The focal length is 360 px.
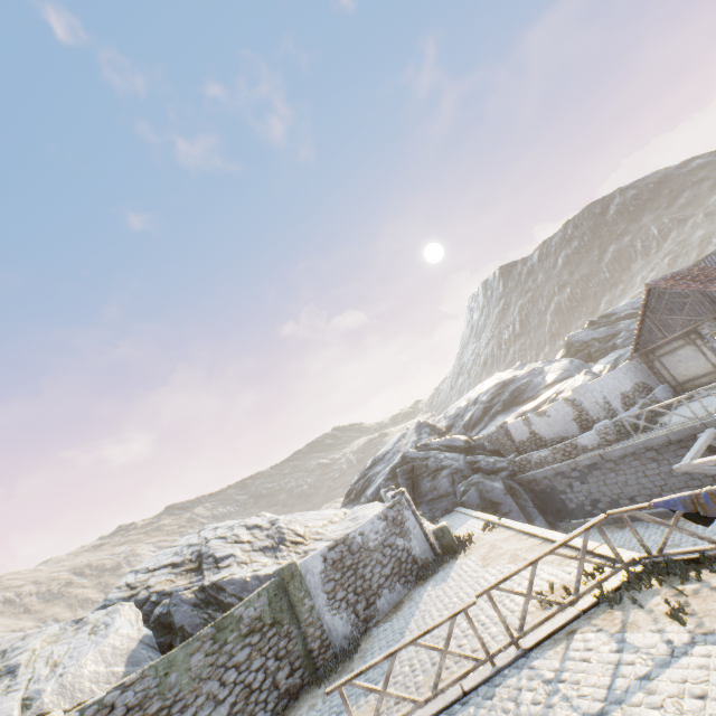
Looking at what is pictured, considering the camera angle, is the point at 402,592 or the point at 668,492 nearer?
the point at 402,592

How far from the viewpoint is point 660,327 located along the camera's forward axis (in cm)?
1923

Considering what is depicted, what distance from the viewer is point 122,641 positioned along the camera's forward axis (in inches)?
455

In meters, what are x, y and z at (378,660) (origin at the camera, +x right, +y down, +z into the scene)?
(0.41, 6.06, 7.17)

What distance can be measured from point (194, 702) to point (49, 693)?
151 inches

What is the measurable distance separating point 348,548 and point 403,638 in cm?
357

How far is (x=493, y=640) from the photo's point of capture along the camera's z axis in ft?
26.3

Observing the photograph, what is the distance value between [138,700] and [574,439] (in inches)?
797

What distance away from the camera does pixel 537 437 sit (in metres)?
21.9

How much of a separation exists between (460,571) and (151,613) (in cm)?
1299

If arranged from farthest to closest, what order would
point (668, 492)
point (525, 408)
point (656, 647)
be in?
point (525, 408) → point (668, 492) → point (656, 647)

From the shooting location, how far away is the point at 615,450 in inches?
675

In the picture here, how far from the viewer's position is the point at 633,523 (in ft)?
55.4

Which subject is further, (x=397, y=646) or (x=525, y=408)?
(x=525, y=408)

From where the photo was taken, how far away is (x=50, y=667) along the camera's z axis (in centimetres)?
1026

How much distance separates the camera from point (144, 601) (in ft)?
50.9

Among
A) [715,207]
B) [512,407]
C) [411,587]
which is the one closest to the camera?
[411,587]

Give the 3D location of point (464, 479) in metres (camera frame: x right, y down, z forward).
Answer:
(6.97, 7.91, 23.34)

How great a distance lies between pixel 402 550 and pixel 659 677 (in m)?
10.1

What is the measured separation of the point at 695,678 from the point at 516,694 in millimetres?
2749

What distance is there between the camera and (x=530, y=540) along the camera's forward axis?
12102 millimetres

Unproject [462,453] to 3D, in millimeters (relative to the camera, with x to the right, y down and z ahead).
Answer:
(7451, 6813, 25500)

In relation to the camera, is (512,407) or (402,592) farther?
(512,407)
